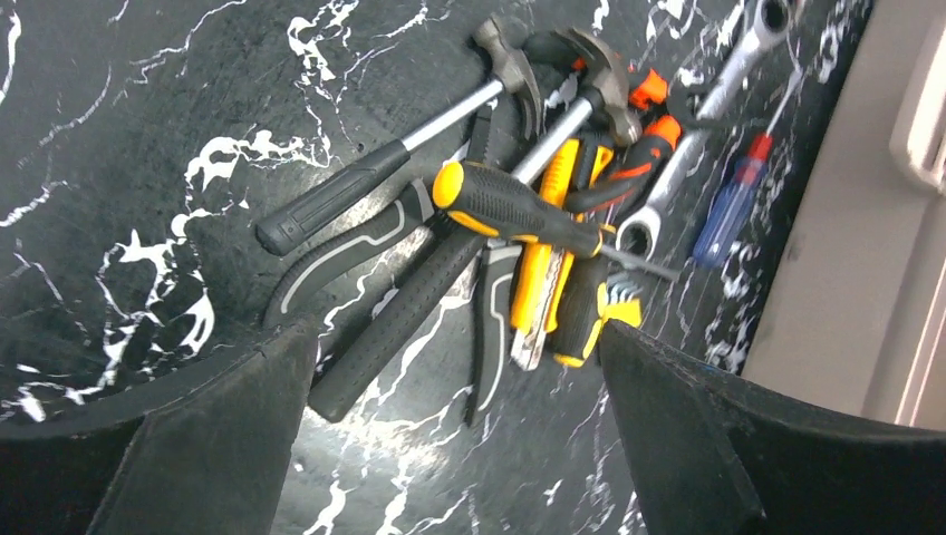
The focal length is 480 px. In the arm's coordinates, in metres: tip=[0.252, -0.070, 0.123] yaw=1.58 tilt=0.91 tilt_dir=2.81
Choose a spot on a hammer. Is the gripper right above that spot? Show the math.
Hammer: pixel (320, 205)
Spot straight below the gripper: (384, 302)
Gap right in the image ≈ -0.029 m
Gap up in the image ≈ 0.046 m
Image right, in the arm's axes = (cos(yaw), sin(yaw)) = (cos(1.58), sin(1.58)) = (-0.009, 1.000)
Image up, in the arm's axes = (-sin(yaw), cos(yaw)) = (-1.000, -0.009)
Move = gap right * image right + gap up * image up = -0.029 * (-0.009, 1.000) + 0.046 * (-1.000, -0.009) = (-0.046, -0.029) m
Goal = tip + move = (0.252, -0.070) + (-0.046, -0.029) = (0.206, -0.099) m
Length of the move = sqrt((-0.046)^2 + (-0.029)^2) = 0.054 m
Lined up (within 0.02 m)? 0.054 >= 0.02, so no
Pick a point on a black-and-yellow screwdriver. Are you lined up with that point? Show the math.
Black-and-yellow screwdriver: pixel (491, 203)
Spot straight below the gripper: (384, 302)
Gap right in the image ≈ 0.038 m
Gap up in the image ≈ 0.046 m
Image right, in the arm's axes = (cos(yaw), sin(yaw)) = (cos(1.58), sin(1.58)) = (-0.009, 1.000)
Image up, in the arm's axes = (-sin(yaw), cos(yaw)) = (-1.000, -0.009)
Move = gap right * image right + gap up * image up = 0.038 * (-0.009, 1.000) + 0.046 * (-1.000, -0.009) = (-0.046, 0.038) m
Goal = tip + move = (0.252, -0.070) + (-0.046, 0.038) = (0.206, -0.032) m
Length of the move = sqrt((-0.046)^2 + 0.038^2) = 0.060 m
Lined up (within 0.02 m)? 0.060 >= 0.02, so no
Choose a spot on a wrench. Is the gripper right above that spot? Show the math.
Wrench: pixel (766, 25)
Spot straight below the gripper: (384, 302)
Gap right in the image ≈ 0.277 m
Gap up in the image ≈ 0.187 m
Image right, in the arm's axes = (cos(yaw), sin(yaw)) = (cos(1.58), sin(1.58)) = (-0.009, 1.000)
Image up, in the arm's axes = (-sin(yaw), cos(yaw)) = (-1.000, -0.009)
Move = gap right * image right + gap up * image up = 0.277 * (-0.009, 1.000) + 0.187 * (-1.000, -0.009) = (-0.189, 0.275) m
Goal = tip + move = (0.252, -0.070) + (-0.189, 0.275) = (0.063, 0.205) m
Length of the move = sqrt((-0.189)^2 + 0.275^2) = 0.334 m
Lined up (within 0.02 m)? 0.334 >= 0.02, so no
